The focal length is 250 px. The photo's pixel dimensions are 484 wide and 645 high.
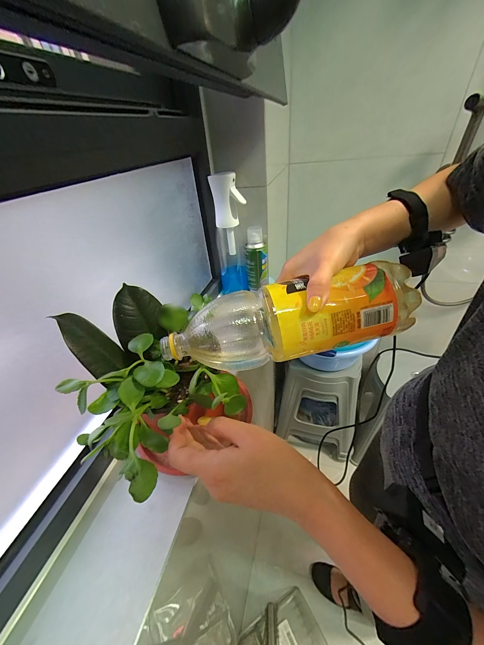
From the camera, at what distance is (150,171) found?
36.8 centimetres

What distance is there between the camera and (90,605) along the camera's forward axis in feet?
0.77

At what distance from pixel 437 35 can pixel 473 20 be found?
0.218 feet

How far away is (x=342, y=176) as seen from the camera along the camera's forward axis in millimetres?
790

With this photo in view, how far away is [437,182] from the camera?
0.31 meters

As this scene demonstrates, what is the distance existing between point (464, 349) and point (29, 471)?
0.68m

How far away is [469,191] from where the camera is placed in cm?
27.9

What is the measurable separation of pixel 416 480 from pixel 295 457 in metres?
0.22

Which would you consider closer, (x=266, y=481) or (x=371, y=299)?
(x=266, y=481)

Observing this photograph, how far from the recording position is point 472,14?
55.9 cm

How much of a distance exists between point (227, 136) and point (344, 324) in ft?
1.47

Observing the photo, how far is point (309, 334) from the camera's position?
24.6 centimetres

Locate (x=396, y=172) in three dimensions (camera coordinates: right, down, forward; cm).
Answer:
(46.0, -44.7, 73.5)

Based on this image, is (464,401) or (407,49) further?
(407,49)

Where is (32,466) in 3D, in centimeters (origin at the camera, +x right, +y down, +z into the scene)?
(-37.3, 25.5, 43.8)

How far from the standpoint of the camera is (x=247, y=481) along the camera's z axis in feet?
0.61

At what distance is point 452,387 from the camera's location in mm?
275

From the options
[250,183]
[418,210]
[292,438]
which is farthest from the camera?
[292,438]

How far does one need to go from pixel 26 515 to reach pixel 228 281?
542 millimetres

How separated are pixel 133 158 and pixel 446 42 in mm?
803

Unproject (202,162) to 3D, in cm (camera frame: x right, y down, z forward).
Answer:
(-7.9, -32.4, 49.8)

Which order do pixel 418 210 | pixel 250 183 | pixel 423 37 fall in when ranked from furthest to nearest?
pixel 423 37 > pixel 250 183 > pixel 418 210

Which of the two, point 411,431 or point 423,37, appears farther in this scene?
point 423,37
